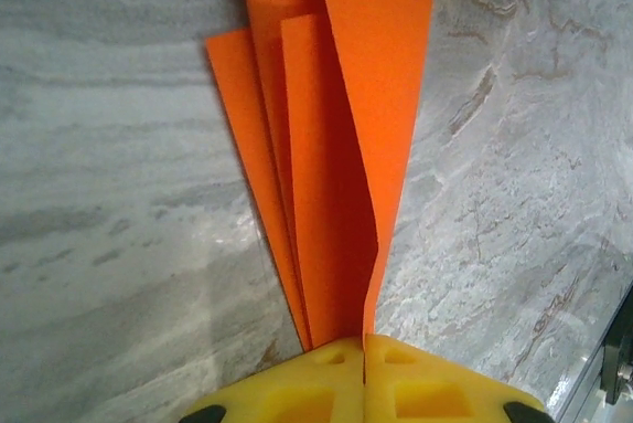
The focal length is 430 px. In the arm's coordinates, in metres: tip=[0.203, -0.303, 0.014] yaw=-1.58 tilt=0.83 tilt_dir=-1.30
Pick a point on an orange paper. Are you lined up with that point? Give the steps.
Orange paper: pixel (350, 152)
Where the gripper would land if lowered vertically: (350, 354)
Offset right in the picture ≈ -0.005 m
Offset up in the picture ≈ 0.046 m
Picture right, in the arm's axes = (cos(yaw), sin(yaw)) = (cos(-1.58), sin(-1.58)) = (-0.009, -1.000)
Picture up, in the arm's axes = (-sin(yaw), cos(yaw)) = (1.000, -0.009)
Move = offset right × picture right + offset up × picture up = -0.005 × (-0.009, -1.000) + 0.046 × (1.000, -0.009) = (0.046, 0.005) m
Goal = tip + move = (0.203, -0.303) + (0.046, 0.005) = (0.249, -0.298) m
Length of the move = √(0.046² + 0.005²) = 0.046 m
Lined up (within 0.02 m)? 0.046 ≥ 0.02, so no
